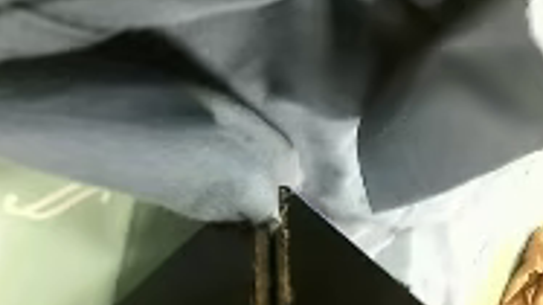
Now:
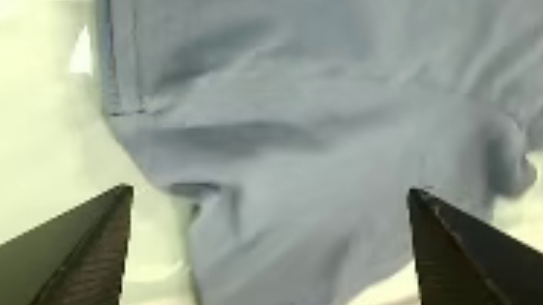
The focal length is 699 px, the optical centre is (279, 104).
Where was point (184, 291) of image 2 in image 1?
out of view
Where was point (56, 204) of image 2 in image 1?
out of view
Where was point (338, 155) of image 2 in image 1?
out of view
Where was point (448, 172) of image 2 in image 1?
out of view
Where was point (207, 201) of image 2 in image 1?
out of view
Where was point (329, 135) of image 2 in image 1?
out of view
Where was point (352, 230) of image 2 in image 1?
out of view
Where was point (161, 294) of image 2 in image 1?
out of view
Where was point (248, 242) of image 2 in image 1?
out of view
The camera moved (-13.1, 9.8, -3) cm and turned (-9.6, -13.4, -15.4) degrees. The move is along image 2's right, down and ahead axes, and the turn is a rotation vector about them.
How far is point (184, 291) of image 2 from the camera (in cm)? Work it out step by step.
Match in image 1: out of view, so can't triangulate
Depth by eye ≈ 29.9 cm
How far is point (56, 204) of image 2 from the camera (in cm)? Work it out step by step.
Match in image 1: out of view, so can't triangulate
Depth by eye ≈ 22.6 cm
